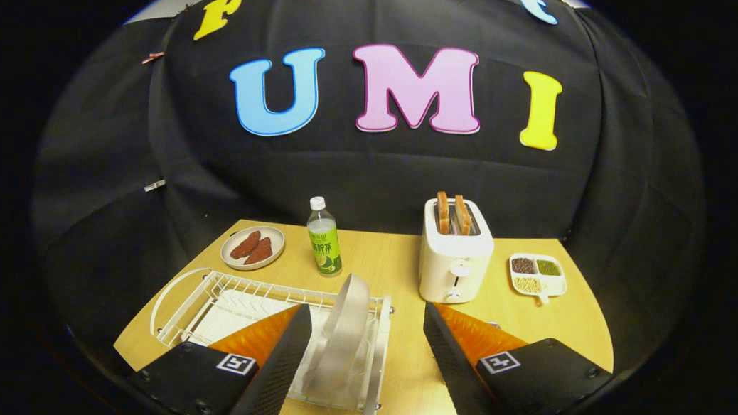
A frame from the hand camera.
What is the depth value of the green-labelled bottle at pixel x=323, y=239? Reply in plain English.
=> The camera is 44.8 cm from the green-labelled bottle at pixel x=323, y=239.
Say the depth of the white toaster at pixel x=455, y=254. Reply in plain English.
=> Roughly 34.4 cm from the viewpoint.
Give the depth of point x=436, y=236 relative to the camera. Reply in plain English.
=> 38.3 cm, roughly.
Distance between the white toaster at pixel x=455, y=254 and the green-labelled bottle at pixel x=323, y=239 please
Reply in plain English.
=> ~24.9 cm
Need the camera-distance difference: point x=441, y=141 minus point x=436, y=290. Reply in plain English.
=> Point x=441, y=141 is 20.8 cm farther back.
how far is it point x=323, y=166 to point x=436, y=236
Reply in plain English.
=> Somewhere around 41.8 cm.
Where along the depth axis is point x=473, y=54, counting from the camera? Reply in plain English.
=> I'd say 45.1 cm.
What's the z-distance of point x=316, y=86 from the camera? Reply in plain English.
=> The camera is 54.0 cm from point x=316, y=86.
